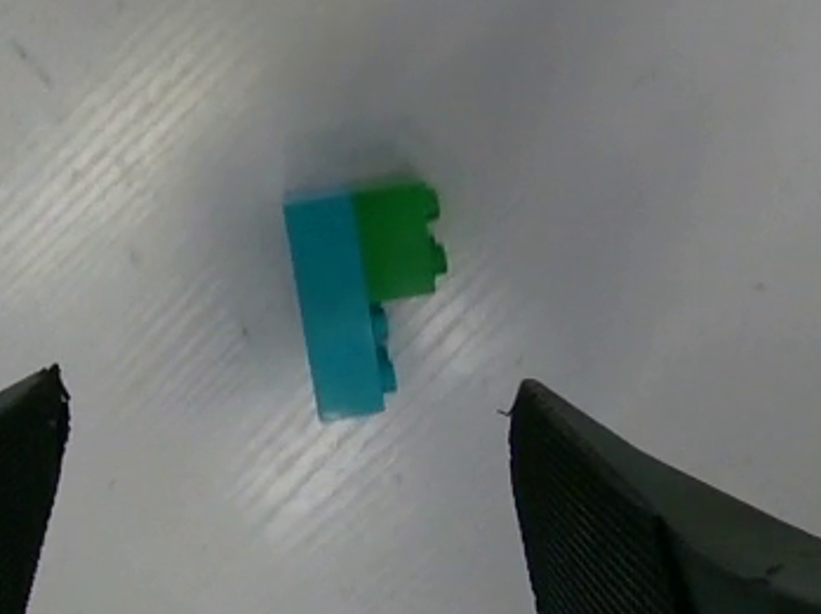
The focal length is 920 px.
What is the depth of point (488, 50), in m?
0.274
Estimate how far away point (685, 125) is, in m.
0.281
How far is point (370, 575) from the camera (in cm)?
31.0
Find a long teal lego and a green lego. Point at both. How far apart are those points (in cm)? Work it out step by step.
Long teal lego: at (346, 328), depth ≈ 25.8 cm
Green lego: at (403, 255), depth ≈ 25.5 cm
Offset across the image ≈ 2.5 cm
Depth offset = 25.8 − 25.5 = 0.3 cm
Total distance = √(offset across the image² + depth offset²) = √(2.5² + 0.3²) = 2.5 cm
